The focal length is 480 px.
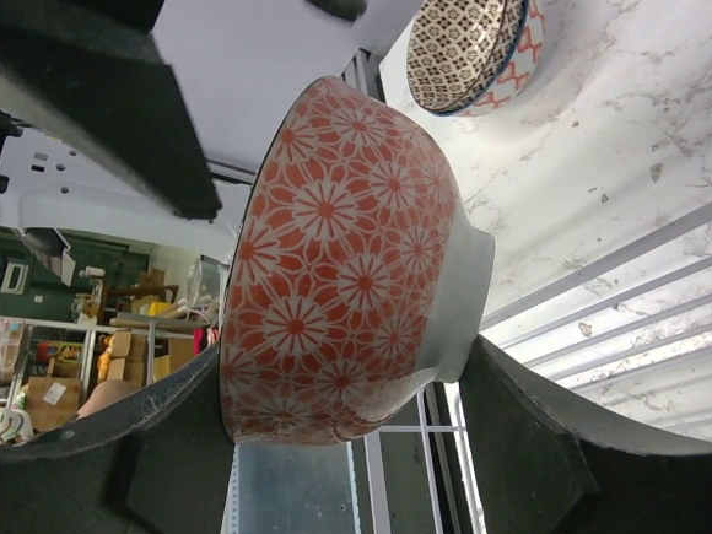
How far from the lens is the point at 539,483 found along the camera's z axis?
0.260ft

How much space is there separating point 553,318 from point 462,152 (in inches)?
7.24

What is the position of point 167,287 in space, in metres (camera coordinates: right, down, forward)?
(-1.915, 0.213, 4.875)

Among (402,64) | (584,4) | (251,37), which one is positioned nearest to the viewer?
(584,4)

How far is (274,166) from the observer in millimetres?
104

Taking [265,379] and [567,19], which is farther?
[567,19]

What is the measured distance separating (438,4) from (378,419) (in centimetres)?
37.9

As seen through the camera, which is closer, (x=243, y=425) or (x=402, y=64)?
(x=243, y=425)

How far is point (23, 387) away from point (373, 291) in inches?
149.62

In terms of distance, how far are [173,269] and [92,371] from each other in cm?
176.8

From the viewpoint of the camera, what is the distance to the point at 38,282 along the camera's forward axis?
4.32m

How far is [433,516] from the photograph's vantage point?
37.9cm

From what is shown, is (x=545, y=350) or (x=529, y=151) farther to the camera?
(x=529, y=151)

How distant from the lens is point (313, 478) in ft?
1.83

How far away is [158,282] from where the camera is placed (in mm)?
4891

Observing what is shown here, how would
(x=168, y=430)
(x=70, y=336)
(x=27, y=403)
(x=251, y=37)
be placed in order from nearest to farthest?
1. (x=168, y=430)
2. (x=251, y=37)
3. (x=27, y=403)
4. (x=70, y=336)

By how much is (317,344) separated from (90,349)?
4.11 m

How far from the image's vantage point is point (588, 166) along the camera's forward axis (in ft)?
1.06

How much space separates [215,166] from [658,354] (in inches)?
28.66

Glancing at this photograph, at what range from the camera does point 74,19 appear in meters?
0.14

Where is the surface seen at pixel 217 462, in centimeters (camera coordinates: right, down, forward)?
(-3.3, 4.6, 11.2)

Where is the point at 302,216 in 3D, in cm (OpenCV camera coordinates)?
(-1.1, -1.1, 10.3)

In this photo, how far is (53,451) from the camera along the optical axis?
2.48 inches
